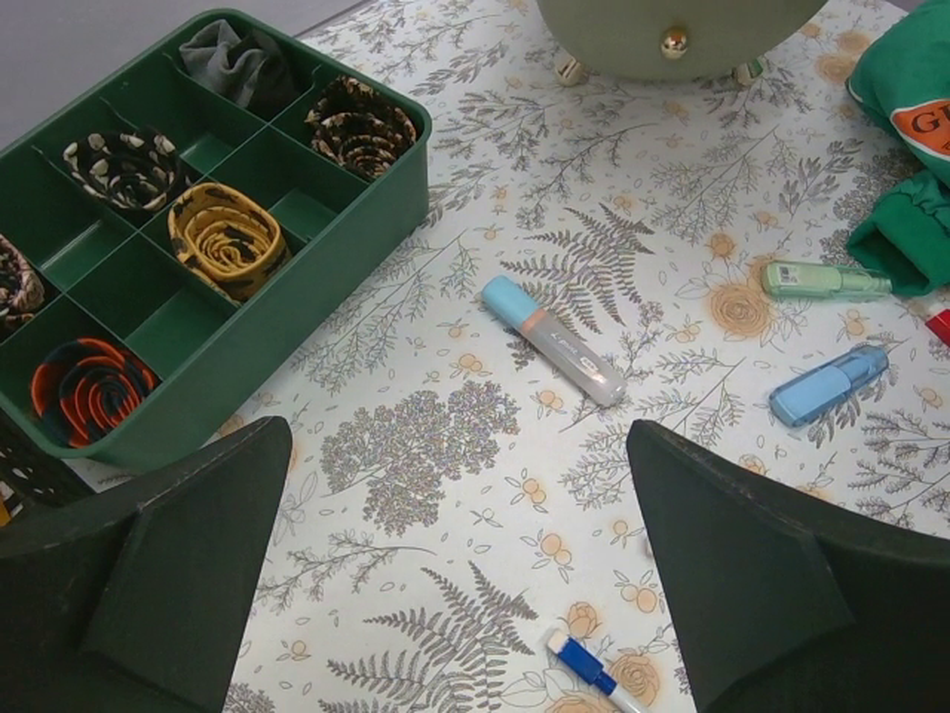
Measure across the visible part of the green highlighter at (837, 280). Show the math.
True span ≈ 8.7 cm
Opposite edges: (762, 279), (889, 282)
Span in the image = √((889 − 762)² + (282 − 279)²) = 127 px
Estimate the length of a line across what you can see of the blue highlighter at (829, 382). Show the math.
True span ≈ 2.5 cm
Opposite edges: (821, 366), (839, 402)
Span in the image = √((839 − 821)² + (402 − 366)²) = 40 px
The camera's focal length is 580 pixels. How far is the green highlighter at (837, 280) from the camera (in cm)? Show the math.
Depth = focal length × true span / span in the image = 580 × 8.7 / 127 = 39.7 cm
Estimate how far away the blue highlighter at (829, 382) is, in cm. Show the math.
Depth = focal length × true span / span in the image = 580 × 2.5 / 40 = 36.2 cm
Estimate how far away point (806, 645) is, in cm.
7.3
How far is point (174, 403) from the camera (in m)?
0.33
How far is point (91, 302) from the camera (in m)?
0.38
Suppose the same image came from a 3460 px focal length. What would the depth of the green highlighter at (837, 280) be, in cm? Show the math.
Depth = focal length × true span / span in the image = 3460 × 8.7 / 127 = 237.0 cm
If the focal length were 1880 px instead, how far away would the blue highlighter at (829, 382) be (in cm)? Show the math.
Depth = focal length × true span / span in the image = 1880 × 2.5 / 40 = 117.5 cm
